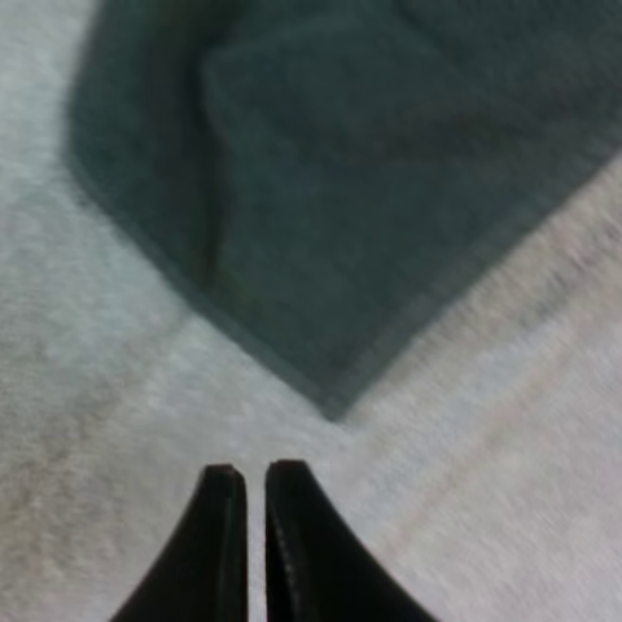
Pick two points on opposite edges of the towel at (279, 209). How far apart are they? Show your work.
True span ≈ 18.7 cm
Opposite edges: (106, 209), (551, 209)
Apparent span = 551 - 106 = 445 px
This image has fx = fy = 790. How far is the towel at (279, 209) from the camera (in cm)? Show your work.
Depth = focal length × true span / apparent span = 790 × 18.7 / 445 = 33.2 cm
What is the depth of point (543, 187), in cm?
33.8
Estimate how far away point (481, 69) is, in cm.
34.0
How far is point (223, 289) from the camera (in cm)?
32.2
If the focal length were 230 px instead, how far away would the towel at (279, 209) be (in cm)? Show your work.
Depth = focal length × true span / apparent span = 230 × 18.7 / 445 = 9.7 cm
